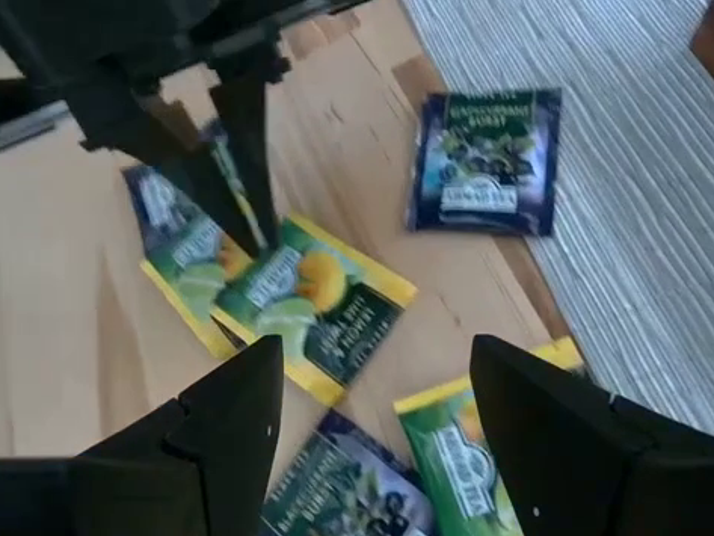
Question: In this picture, how far from the camera is the surface at 399,446?
A) 13.5 cm
B) 19.8 cm
Answer: B)

Question: Answer this for the image: the surface at 593,393 closer to the camera than the surface at 526,150?
A) Yes
B) No
Answer: A)

Question: What distance separates the surface at 399,446 from the surface at 593,393?
A) 7.3 cm
B) 13.5 cm
Answer: B)

